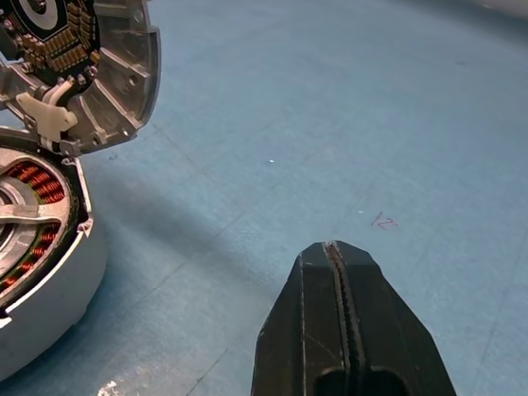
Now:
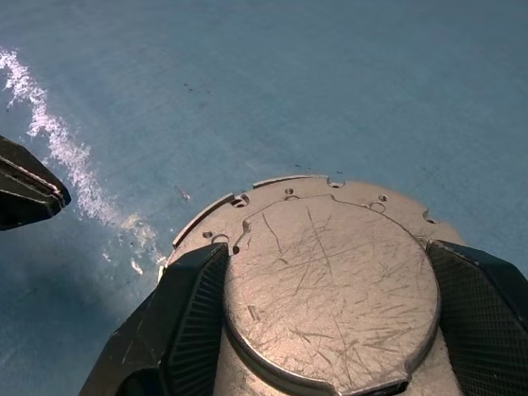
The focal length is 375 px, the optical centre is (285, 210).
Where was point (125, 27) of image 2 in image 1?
out of view
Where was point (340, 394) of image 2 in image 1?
out of view
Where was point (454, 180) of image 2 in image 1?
[176, 139]
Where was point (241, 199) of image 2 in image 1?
out of view
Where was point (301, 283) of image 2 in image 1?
out of view
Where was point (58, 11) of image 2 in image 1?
out of view
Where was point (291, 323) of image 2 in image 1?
out of view
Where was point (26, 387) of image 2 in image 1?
out of view
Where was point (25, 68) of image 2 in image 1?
out of view
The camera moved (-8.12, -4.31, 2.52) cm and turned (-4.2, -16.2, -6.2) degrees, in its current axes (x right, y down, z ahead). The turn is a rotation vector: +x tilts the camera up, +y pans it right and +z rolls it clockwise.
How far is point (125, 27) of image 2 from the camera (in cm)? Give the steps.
In image 1: out of view, so can't triangulate
Depth by eye ~ 29.9 cm
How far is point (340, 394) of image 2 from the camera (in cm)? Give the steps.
In image 1: out of view, so can't triangulate
Depth by eye ~ 7.6 cm
